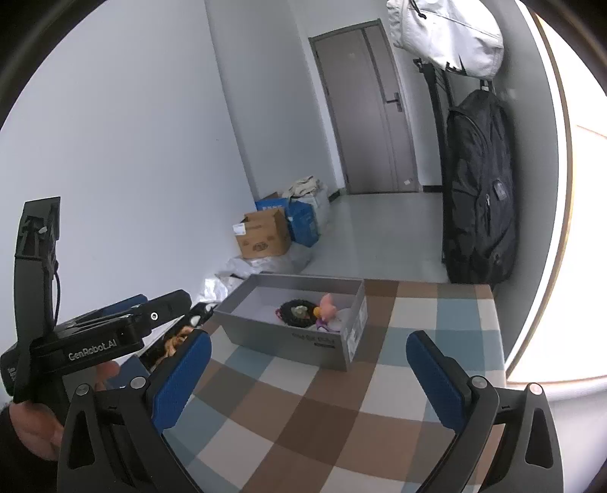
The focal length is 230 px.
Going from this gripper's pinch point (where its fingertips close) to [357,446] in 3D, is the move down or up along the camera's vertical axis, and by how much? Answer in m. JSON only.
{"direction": "down", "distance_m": 0.123}

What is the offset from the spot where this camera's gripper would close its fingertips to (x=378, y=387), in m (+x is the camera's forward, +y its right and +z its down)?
(0.079, 0.069, 0.089)

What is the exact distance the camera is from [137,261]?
82.6cm

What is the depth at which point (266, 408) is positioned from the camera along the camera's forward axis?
21.2 centimetres

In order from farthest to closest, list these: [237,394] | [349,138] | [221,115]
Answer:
[349,138] > [221,115] > [237,394]

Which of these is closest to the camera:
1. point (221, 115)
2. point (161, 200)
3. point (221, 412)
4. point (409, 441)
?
point (409, 441)

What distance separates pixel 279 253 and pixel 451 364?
1.193m

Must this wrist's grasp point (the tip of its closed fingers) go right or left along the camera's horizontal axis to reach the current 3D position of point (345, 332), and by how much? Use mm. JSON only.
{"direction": "right", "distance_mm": 34}

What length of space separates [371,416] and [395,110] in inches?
97.13

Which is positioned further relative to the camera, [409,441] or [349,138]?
[349,138]

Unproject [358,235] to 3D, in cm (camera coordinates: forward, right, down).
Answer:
(156.1, 33.1, -18.9)

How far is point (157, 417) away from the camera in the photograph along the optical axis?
0.163ft

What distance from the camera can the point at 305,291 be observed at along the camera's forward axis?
329mm

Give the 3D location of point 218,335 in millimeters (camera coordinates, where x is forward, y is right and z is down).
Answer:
(335, -143, 112)

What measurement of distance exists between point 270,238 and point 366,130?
172.7 cm

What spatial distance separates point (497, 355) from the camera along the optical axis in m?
0.183

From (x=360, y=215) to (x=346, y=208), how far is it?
11.05 inches

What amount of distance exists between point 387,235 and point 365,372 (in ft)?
4.442

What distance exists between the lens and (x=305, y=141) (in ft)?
6.341

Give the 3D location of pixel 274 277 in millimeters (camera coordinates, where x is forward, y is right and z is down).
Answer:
(342, -51, 21)

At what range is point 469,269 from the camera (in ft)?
1.373

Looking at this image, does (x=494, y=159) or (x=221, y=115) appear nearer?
(x=494, y=159)

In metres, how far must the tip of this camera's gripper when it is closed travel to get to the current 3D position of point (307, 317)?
0.179

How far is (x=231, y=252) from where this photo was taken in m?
1.297

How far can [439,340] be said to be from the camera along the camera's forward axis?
234 millimetres

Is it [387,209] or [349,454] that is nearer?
[349,454]

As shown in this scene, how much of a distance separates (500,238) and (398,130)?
2114mm
